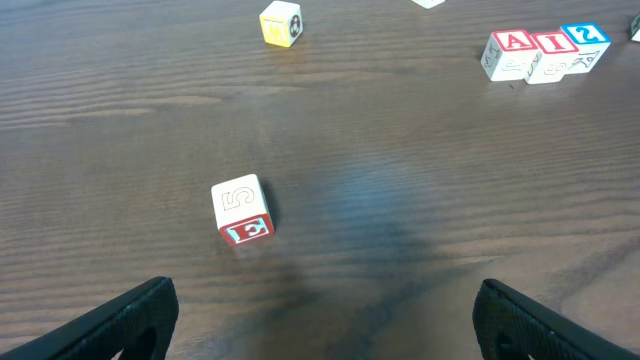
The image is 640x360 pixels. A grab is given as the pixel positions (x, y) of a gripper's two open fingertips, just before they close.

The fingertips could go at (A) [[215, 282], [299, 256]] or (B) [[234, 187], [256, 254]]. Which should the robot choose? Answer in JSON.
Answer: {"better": "B", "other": "misses"}

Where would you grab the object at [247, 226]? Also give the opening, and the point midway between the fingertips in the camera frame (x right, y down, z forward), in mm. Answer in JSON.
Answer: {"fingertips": [[208, 229], [285, 206]], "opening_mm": 52, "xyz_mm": [-49, 24, 213]}

